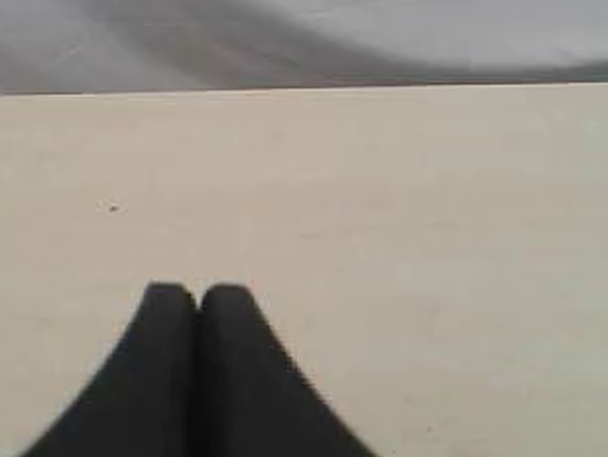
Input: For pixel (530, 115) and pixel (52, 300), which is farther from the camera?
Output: pixel (530, 115)
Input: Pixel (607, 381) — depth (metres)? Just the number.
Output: 0.462
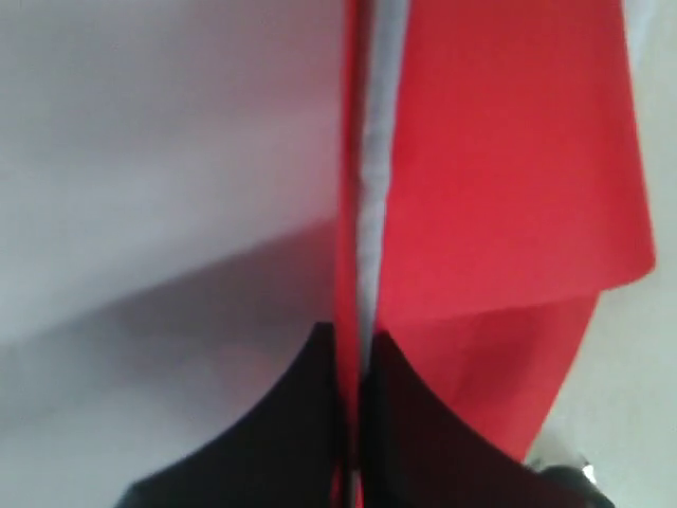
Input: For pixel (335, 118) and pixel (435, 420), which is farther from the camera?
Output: pixel (335, 118)
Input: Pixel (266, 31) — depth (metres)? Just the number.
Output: 0.125
